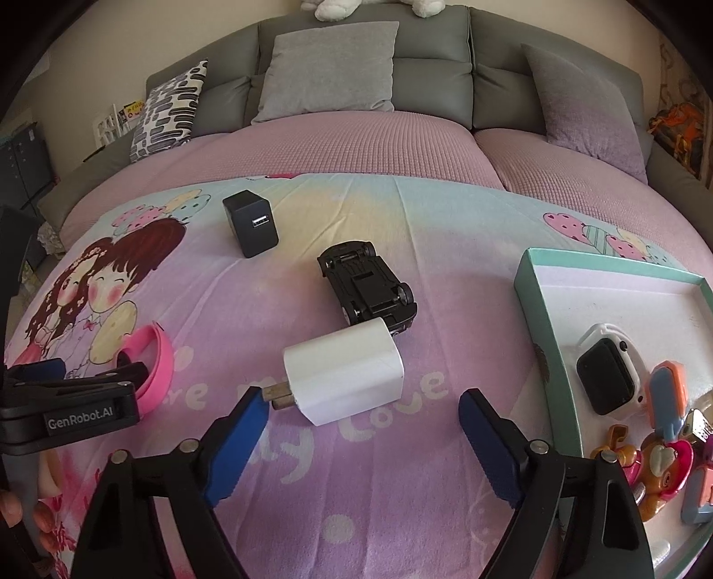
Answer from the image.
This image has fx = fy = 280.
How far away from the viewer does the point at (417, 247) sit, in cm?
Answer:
The depth of the point at (417, 247) is 19.2 centimeters.
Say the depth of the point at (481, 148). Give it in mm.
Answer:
In camera coordinates, the point at (481, 148) has a depth of 529 millimeters.
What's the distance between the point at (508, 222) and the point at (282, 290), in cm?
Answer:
The segment joining the point at (508, 222) and the point at (282, 290) has a length of 20.0 centimeters.
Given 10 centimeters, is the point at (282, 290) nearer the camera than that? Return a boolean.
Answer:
false
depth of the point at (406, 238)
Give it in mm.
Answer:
From the lens, the point at (406, 238) is about 199 millimeters away.
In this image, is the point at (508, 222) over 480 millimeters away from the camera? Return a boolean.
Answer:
false
